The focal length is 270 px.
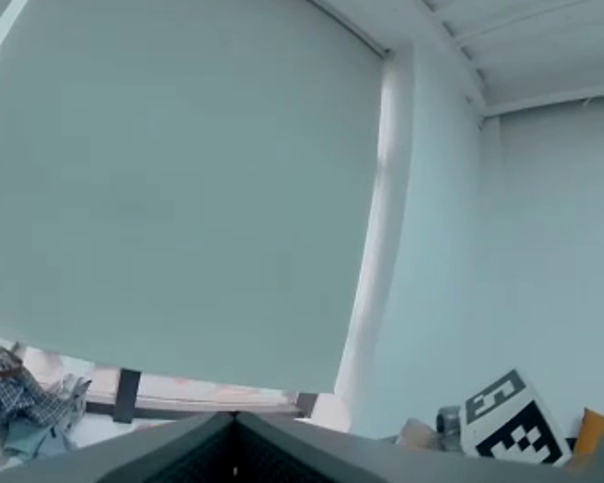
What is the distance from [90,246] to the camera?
696mm

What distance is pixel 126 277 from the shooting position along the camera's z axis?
0.76m

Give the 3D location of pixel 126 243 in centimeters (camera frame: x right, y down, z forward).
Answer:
(-56.6, -0.7, 76.5)

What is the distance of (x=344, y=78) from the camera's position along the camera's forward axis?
4.474 feet

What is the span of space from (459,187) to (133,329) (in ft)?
6.21

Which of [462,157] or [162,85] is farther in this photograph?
[462,157]

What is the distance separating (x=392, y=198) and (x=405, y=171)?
0.15m

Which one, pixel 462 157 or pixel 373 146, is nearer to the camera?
pixel 373 146

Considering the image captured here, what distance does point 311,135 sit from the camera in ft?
3.99

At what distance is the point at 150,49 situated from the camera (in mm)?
814

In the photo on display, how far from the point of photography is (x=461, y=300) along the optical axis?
5.447 feet

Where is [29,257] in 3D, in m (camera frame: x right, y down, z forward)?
(-0.832, 0.024, 0.574)

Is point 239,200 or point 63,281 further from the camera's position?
point 239,200

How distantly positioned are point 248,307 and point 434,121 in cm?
145.8

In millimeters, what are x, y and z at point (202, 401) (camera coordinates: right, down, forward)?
(-427, 729, 1035)

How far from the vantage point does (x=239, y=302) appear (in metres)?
0.99

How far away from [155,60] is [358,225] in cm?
111.8

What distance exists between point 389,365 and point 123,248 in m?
1.25

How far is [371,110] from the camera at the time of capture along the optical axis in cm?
145.9

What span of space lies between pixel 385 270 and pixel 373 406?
64.9 cm

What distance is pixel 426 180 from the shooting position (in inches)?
56.09

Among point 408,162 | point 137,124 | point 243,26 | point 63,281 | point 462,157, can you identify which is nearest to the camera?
point 63,281

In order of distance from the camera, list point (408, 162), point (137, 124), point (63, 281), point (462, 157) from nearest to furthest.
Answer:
point (63, 281) < point (137, 124) < point (408, 162) < point (462, 157)
